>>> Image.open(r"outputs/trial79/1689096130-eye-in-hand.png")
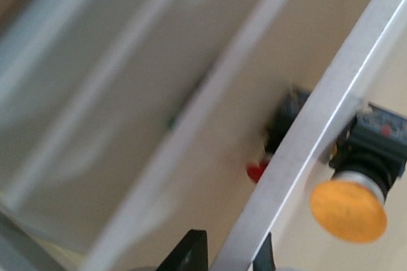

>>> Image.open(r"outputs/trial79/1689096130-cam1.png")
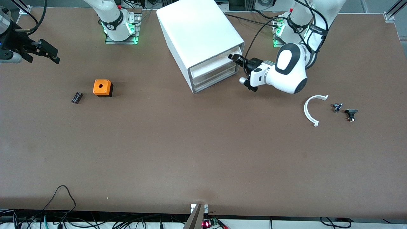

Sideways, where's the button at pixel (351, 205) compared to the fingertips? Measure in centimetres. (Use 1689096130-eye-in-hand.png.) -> right 5.8 cm
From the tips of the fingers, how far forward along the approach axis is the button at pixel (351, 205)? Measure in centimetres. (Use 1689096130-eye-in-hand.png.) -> 1.8 cm
